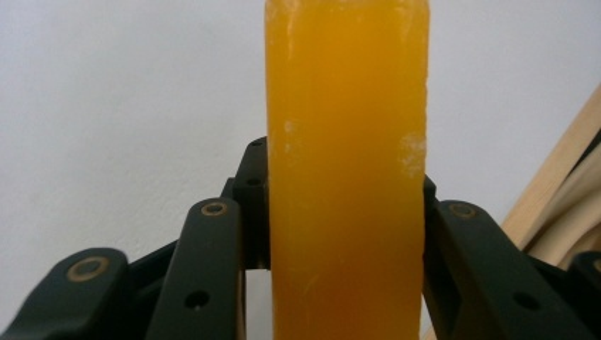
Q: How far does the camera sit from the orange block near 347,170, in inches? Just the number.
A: 2.7
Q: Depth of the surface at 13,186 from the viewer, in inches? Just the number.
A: 6.3
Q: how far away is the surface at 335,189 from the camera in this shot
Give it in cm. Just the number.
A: 7.0
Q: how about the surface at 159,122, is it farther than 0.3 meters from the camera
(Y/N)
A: N
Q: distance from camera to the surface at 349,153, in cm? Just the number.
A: 6.9
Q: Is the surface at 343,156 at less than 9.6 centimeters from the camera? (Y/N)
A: Y
